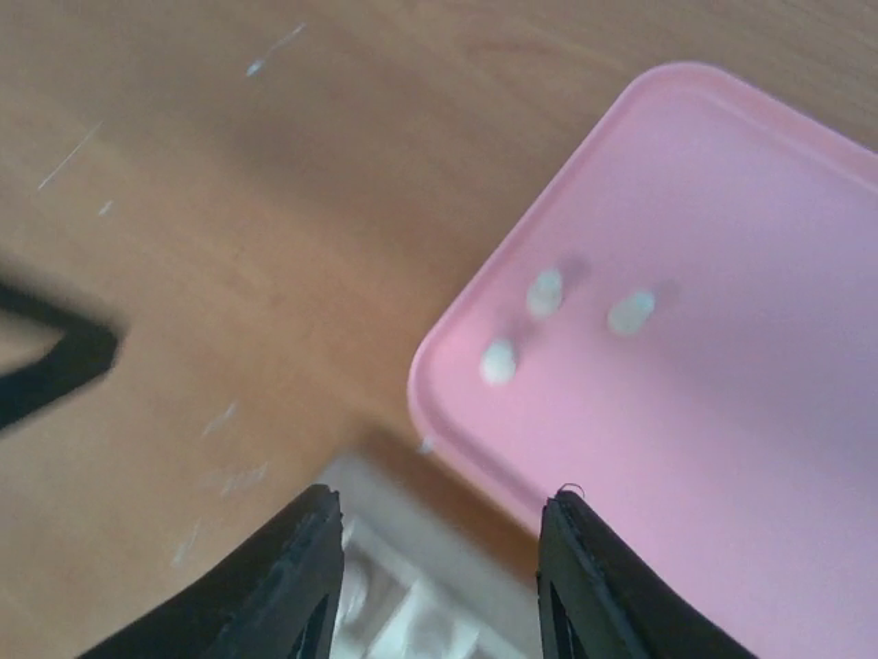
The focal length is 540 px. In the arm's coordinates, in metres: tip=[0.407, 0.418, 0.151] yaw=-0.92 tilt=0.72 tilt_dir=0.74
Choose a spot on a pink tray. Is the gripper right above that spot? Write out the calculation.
Pink tray: pixel (715, 433)
Spot straight below the gripper: (471, 493)
Error right in the picture ≈ 0.103 m
Error up in the picture ≈ 0.026 m
Picture right, in the arm's axes = (cos(yaw), sin(yaw)) = (cos(-0.92), sin(-0.92)) = (0.606, -0.796)
Picture up, in the arm's axes = (-sin(yaw), cos(yaw)) = (0.796, 0.606)
Move = error right × picture right + error up × picture up = 0.103 × (0.606, -0.796) + 0.026 × (0.796, 0.606) = (0.083, -0.066) m
Target = tip + move = (0.407, 0.418) + (0.083, -0.066) = (0.490, 0.352) m
Distance to move = √(0.083² + (-0.066)²) = 0.106 m
Lined up (within 0.02 m)? 0.106 ≥ 0.02, so no
